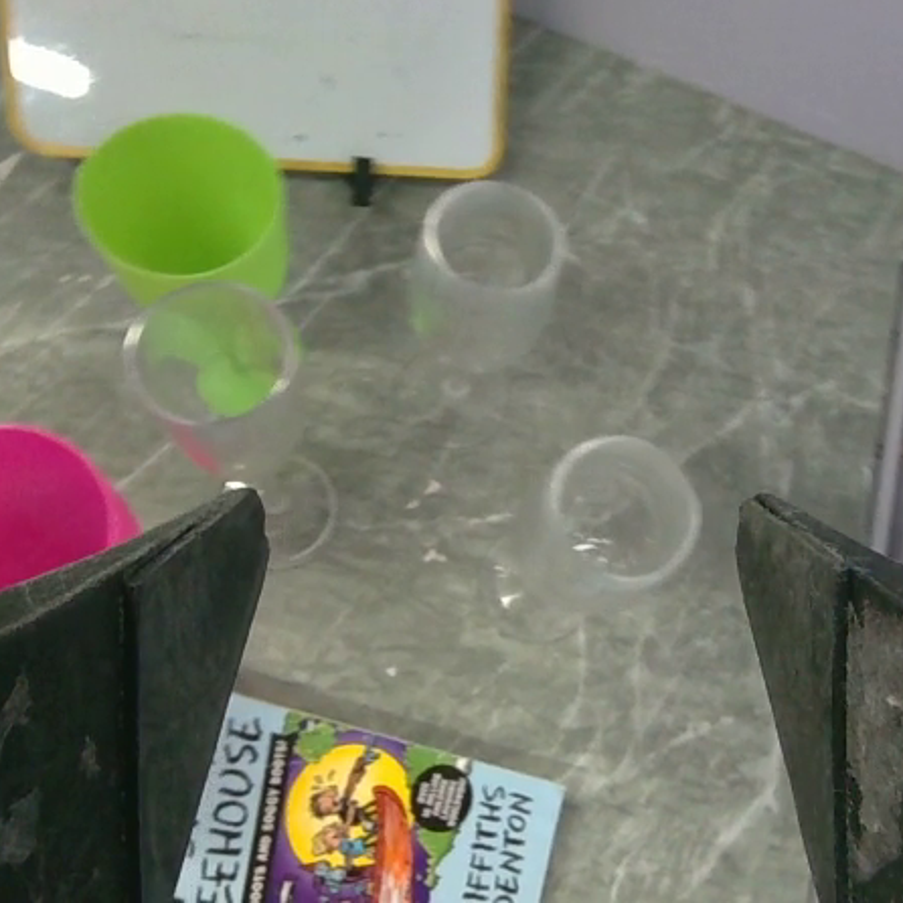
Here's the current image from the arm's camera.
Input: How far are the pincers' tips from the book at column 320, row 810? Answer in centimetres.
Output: Close to 31.2 centimetres.
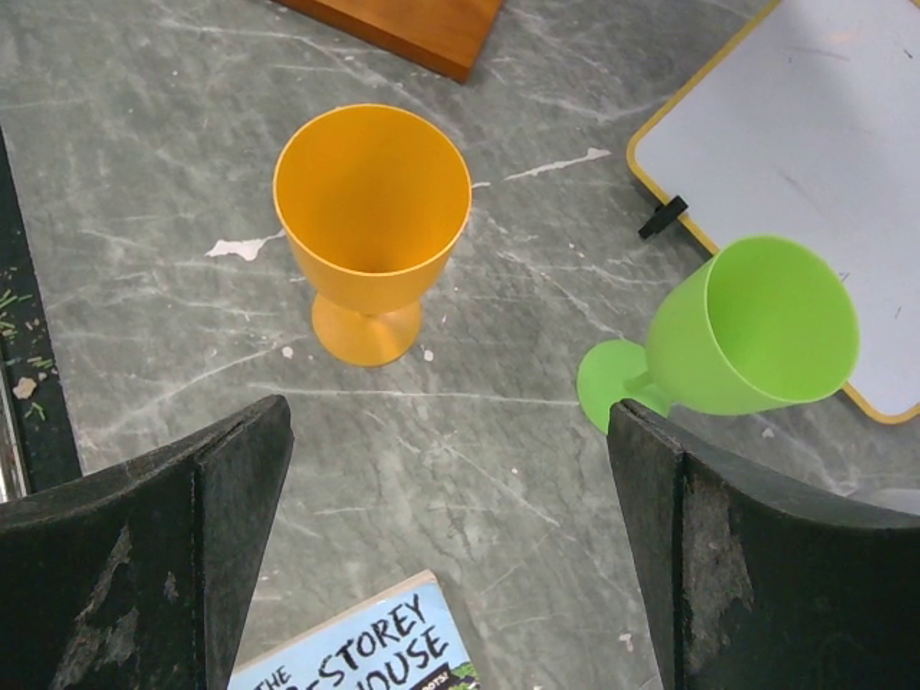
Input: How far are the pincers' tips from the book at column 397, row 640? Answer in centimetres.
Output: Close to 23.2 centimetres.
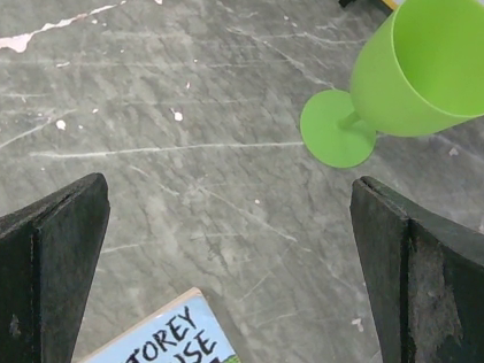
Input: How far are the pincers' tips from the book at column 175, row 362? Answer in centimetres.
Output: Close to 22.5 centimetres.
